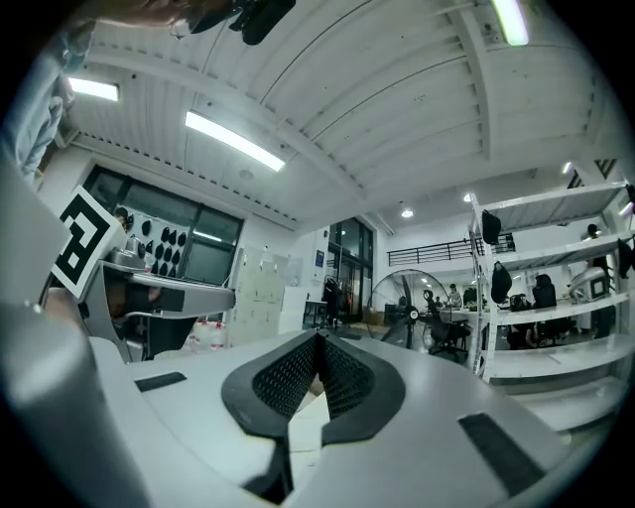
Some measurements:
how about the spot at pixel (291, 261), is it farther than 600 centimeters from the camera no
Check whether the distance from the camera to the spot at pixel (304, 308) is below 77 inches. no
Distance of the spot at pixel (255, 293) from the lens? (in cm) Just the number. 239.7
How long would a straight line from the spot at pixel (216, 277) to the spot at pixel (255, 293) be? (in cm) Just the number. 95.6
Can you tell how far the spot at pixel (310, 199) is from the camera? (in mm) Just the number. 2766
